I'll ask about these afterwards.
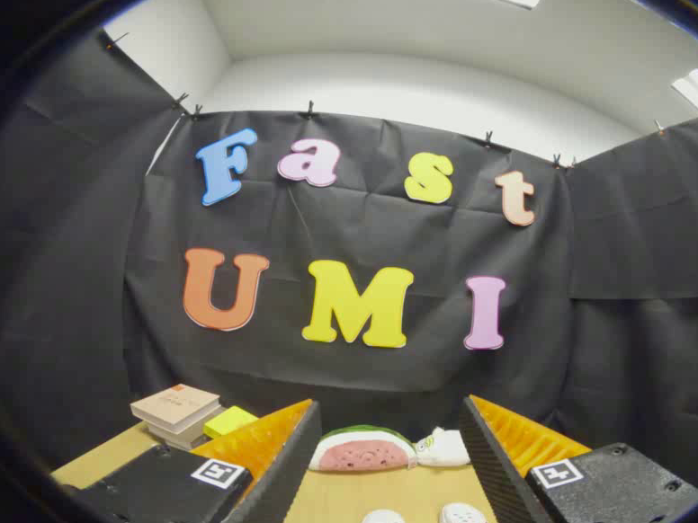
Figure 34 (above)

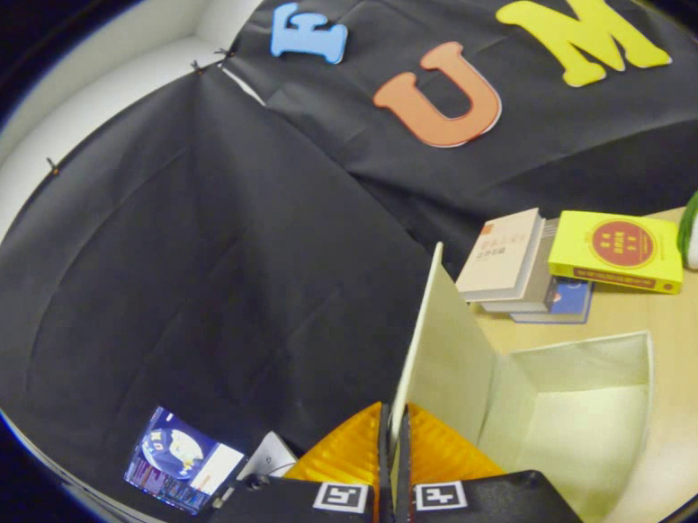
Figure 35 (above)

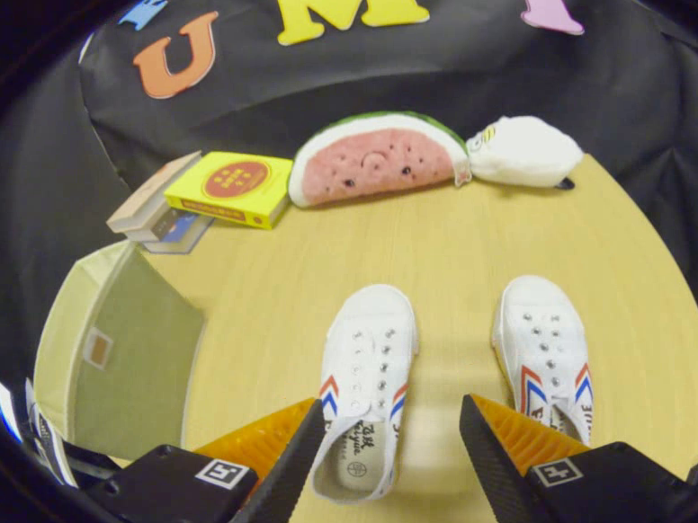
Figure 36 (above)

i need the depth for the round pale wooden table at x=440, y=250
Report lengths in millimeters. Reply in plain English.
Roughly 358 millimeters.
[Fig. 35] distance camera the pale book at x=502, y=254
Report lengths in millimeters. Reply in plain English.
That's 563 millimeters.
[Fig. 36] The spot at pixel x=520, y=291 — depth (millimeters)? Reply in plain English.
Maybe 237 millimeters.
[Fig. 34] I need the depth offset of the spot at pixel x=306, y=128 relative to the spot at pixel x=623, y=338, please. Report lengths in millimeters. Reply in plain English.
537 millimeters farther.
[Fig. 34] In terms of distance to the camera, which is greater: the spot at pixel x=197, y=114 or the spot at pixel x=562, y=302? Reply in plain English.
The spot at pixel x=197, y=114, it's more distant.
